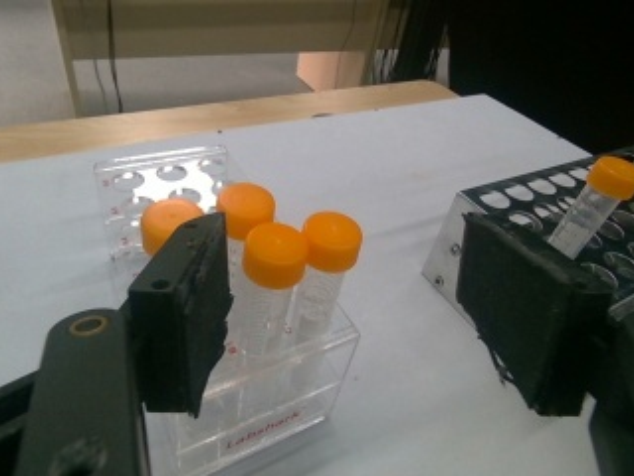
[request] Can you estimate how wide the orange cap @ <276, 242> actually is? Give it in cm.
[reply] 1.9
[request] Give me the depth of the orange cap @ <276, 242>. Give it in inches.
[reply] 5.4
